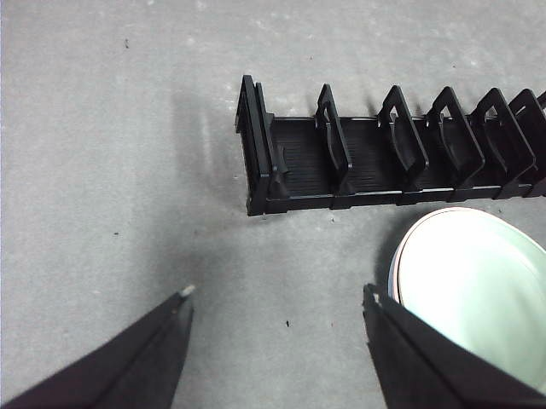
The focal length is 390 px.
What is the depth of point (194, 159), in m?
0.42
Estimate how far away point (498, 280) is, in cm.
41.3
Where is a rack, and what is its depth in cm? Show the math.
Location: (327, 159)
Opposite edges: (390, 89), (390, 203)
Apparent size = 203 - 89 = 114 px
Actual size ≈ 12.7 cm
Depth = focal length * actual size / apparent size = 390 * 12.7 / 114 = 43.4 cm
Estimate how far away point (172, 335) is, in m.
0.10
